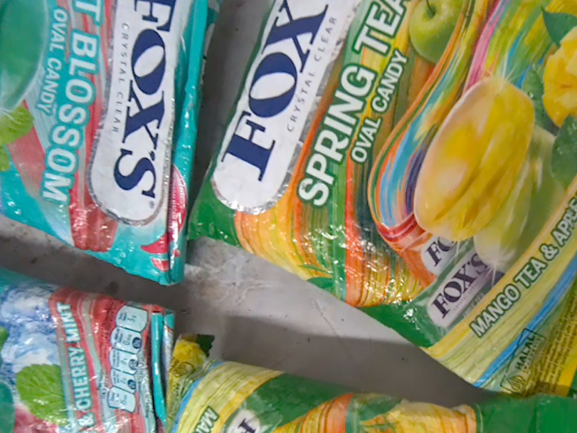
Compute the depth of pixel (113, 283) in camera coordinates.
A) 20.8 in
B) 9.5 in
C) 4.3 in
D) 45.6 in
Answer:
B)
Compute the depth of pixel (1, 407) in camera coordinates.
A) 13.0 in
B) 19.6 in
C) 29.5 in
D) 8.6 in
Answer:
D)
Compute the depth of pixel (23, 220) in camera coordinates.
A) 6.1 in
B) 9.2 in
C) 13.9 in
D) 21.1 in
Answer:
B)
Compute the depth of pixel (424, 310) in camera coordinates.
A) 10.4 in
B) 6.1 in
Answer:
B)
Compute the depth of pixel (185, 122) in camera coordinates.
A) 7.9 in
B) 16.1 in
C) 3.9 in
Answer:
A)
Compute the depth of pixel (322, 52) in camera coordinates.
A) 10.9 in
B) 6.8 in
Answer:
B)
the depth at pixel (550, 107)?
A) 5.9 in
B) 3.0 in
Answer:
A)
Measure the straight-line distance from pixel (113, 283) to pixel (424, 310).
A) 0.9 in
B) 5.8 in
C) 1.7 in
D) 3.1 in
Answer:
B)
